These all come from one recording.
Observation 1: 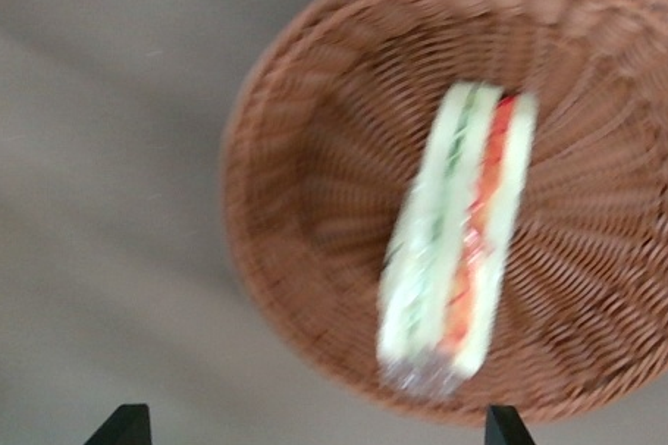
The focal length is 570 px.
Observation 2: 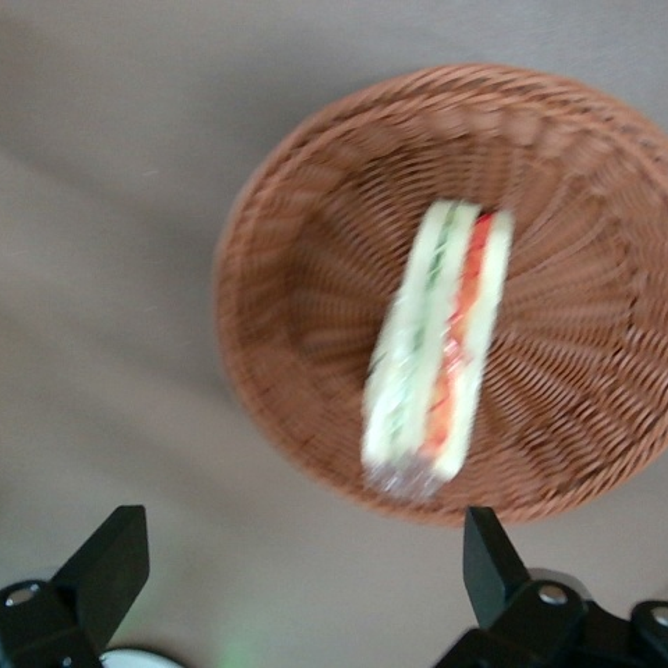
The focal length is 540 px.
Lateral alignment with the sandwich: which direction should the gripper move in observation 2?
Right.
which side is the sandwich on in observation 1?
Right.
